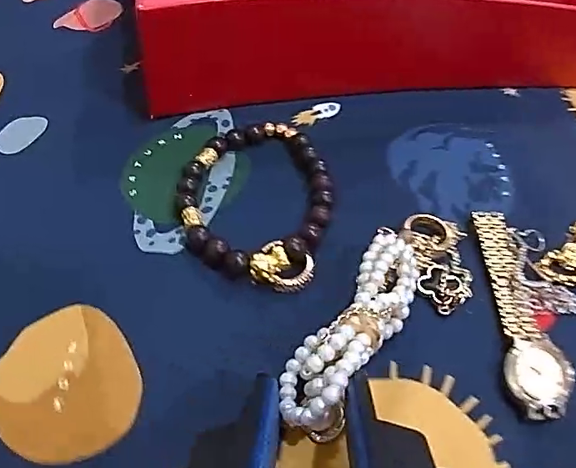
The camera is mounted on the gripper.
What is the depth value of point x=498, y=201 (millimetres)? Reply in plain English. The camera is separated from point x=498, y=201 by 185mm.
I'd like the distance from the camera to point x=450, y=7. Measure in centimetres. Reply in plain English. In this image, the depth of point x=450, y=7 is roughly 19.0cm.
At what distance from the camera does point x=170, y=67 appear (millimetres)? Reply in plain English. The camera is separated from point x=170, y=67 by 182mm.
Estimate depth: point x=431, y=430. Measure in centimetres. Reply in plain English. The z-distance from the camera to point x=431, y=430 is 12.7cm.
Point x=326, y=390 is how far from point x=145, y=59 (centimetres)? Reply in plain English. The segment joining point x=145, y=59 and point x=326, y=390 has a length of 13.2cm.
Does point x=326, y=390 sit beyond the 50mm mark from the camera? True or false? true
